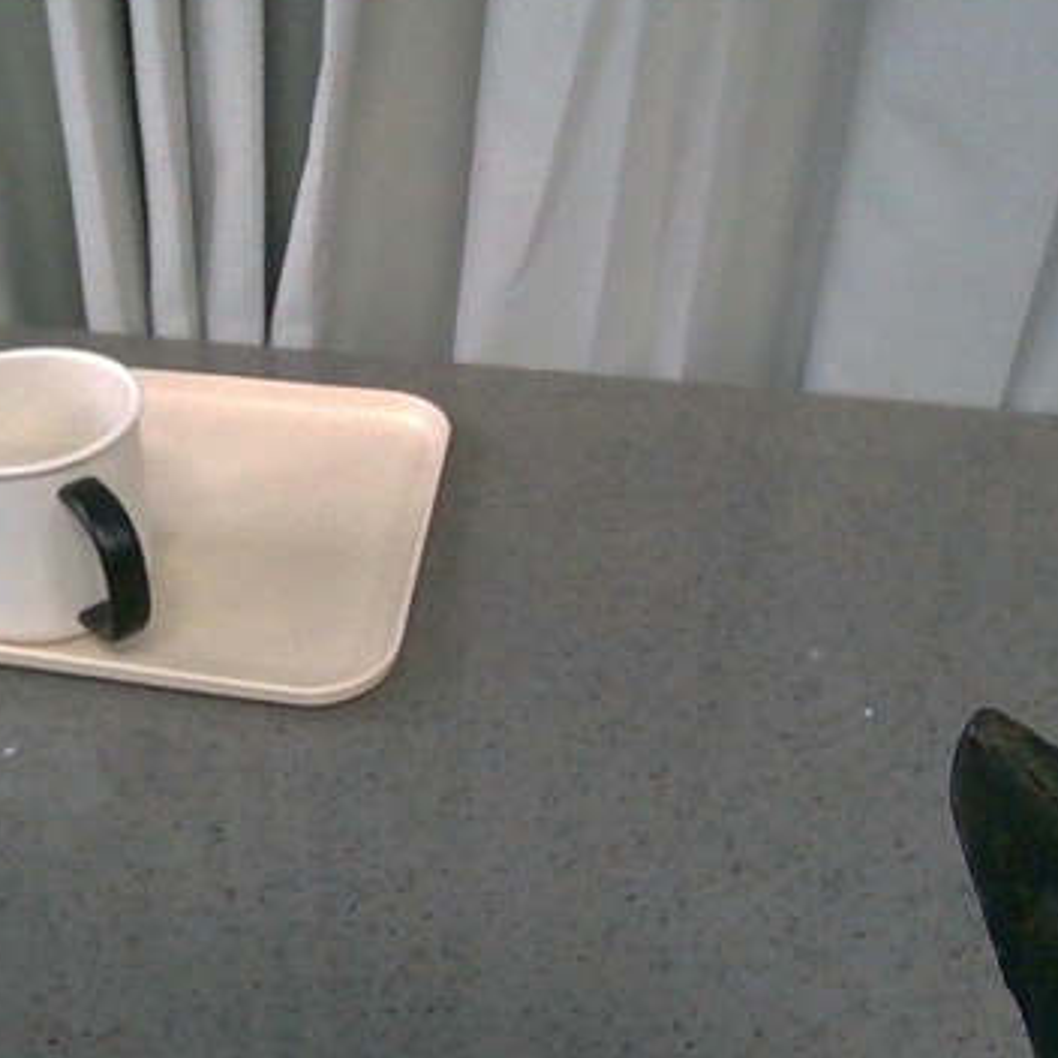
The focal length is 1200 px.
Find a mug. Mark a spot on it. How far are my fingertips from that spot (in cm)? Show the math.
Where the fingertips would meet: at (455, 742), depth ≈ 10.0 cm
Mug: at (22, 527), depth ≈ 43.8 cm
Ahead = object depth - fingertip depth = 43.8 - 10.0 = 33.8 cm
Right of the fingertips ≈ -13.2 cm
Down from the fingertips ≈ -0.3 cm
Distance = √(ahead² + right² + down²) = √(33.8² + (-13.2)² + (-0.3)²) = 36.3 cm
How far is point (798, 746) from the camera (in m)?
0.428
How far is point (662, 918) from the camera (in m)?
0.369
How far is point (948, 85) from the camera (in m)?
0.535
